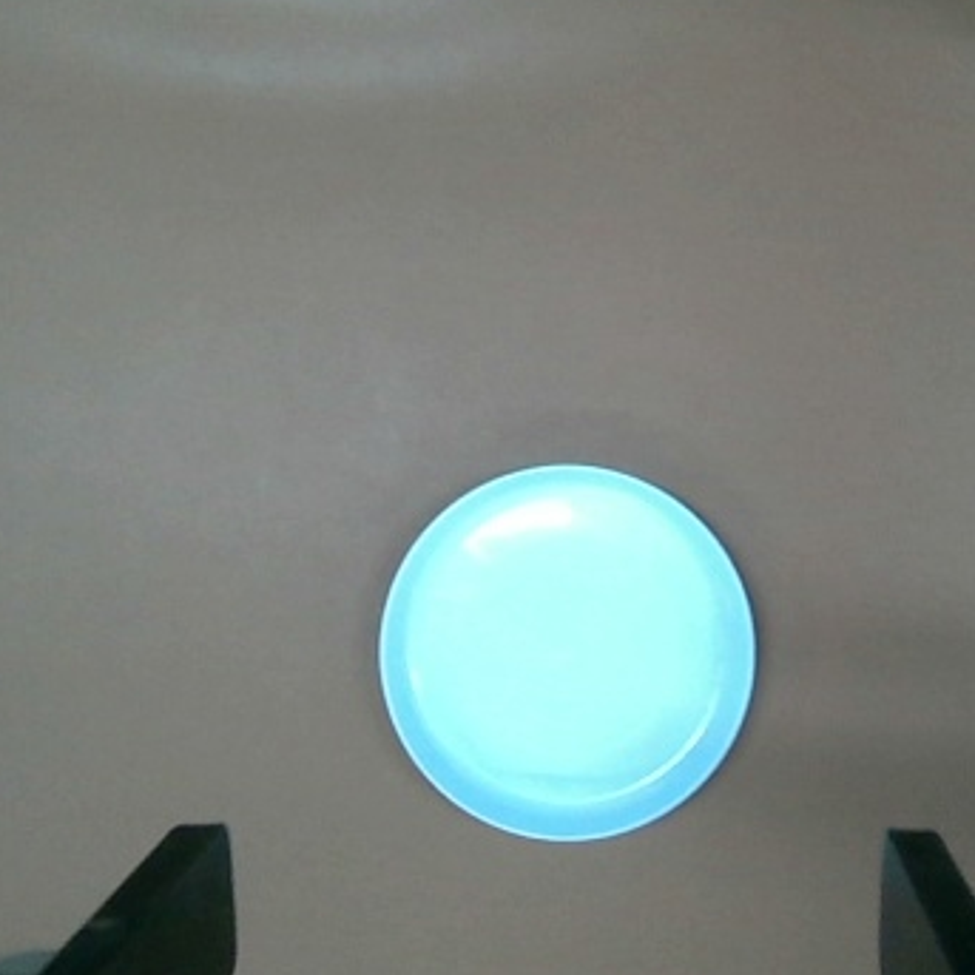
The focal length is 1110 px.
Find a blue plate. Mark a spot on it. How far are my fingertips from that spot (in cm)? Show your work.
Where the fingertips would meet: pixel (556, 892), depth ≈ 16.4 cm
Blue plate: pixel (569, 640), depth ≈ 55.9 cm
Ahead = object depth - fingertip depth = 55.9 - 16.4 = 39.5 cm
Right of the fingertips ≈ -1.8 cm
Down from the fingertips ≈ 2.2 cm
Distance = √(ahead² + right² + down²) = √(39.5² + (-1.8)² + 2.2²) = 39.6 cm
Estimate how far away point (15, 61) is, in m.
0.590
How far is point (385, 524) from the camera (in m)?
0.571
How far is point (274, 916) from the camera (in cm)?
56.1
